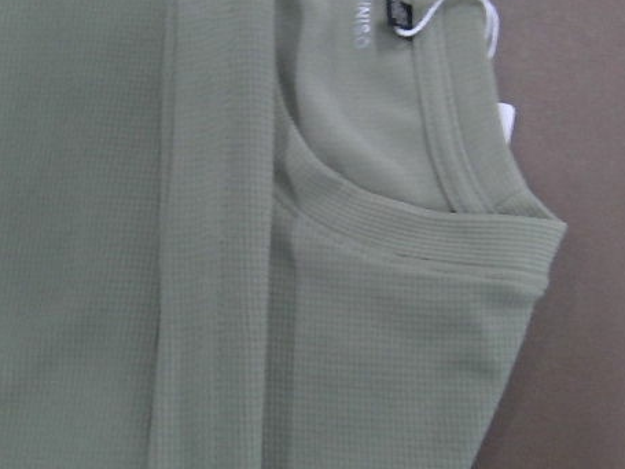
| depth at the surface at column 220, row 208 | 21.7 centimeters |
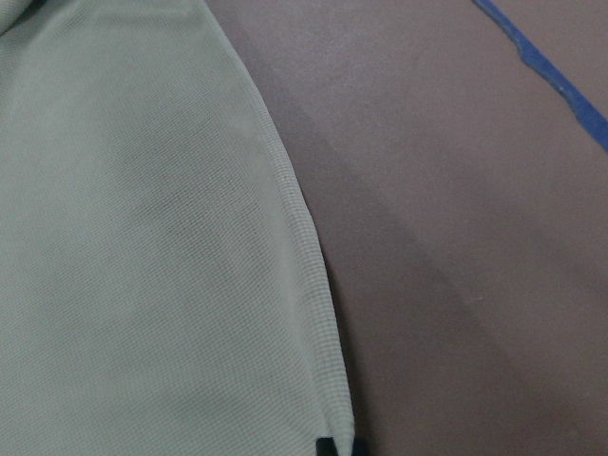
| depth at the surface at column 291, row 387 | 19.7 centimeters |
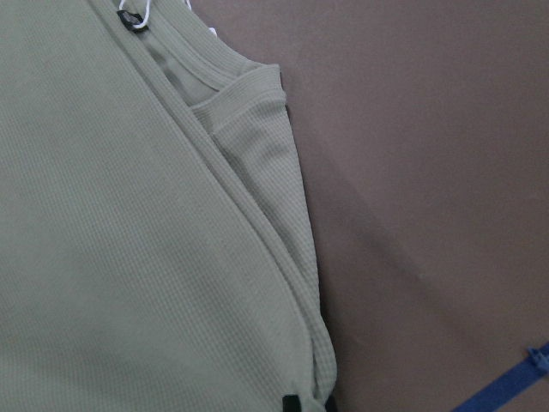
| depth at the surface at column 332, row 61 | 21.8 centimeters |
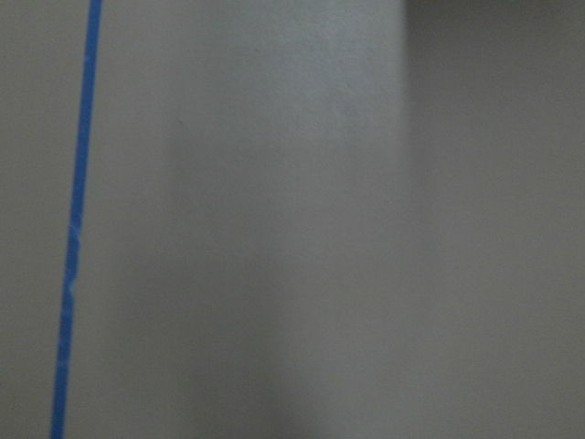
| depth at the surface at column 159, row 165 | 32.8 centimeters |
